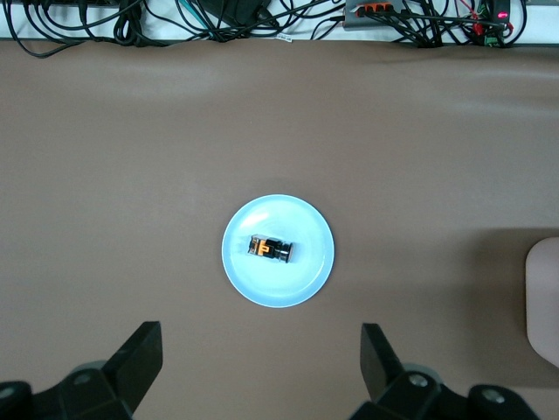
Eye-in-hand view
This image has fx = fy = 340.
> how far away is the surface at (172, 247) from the surface at (65, 317)
(Unit: cm) Roughly is fine. Leave out the unit.
23
> Is the surface at (172, 247) nearer than 30 centimeters to the camera or not? Return a boolean.
False
> Estimate the true distance between the surface at (218, 99) and the surface at (410, 128). (Unit: cm) Roughly is fine. Leave out the unit.
33
> Depth to the surface at (337, 219), please. (Unit: cm) Roughly is fine. Leave out the unit.
57
> What depth would a depth sensor at the camera report for the surface at (509, 331)? (Unit: cm) Roughly is fine. Leave out the unit.
55
> How far into the scene is the surface at (65, 317), counting from the camera? (Unit: cm) Roughly is fine. Leave out the unit.
59
> The surface at (65, 90) is how far from the surface at (337, 219)? (Unit: cm) Roughly is fine. Leave out the unit.
54
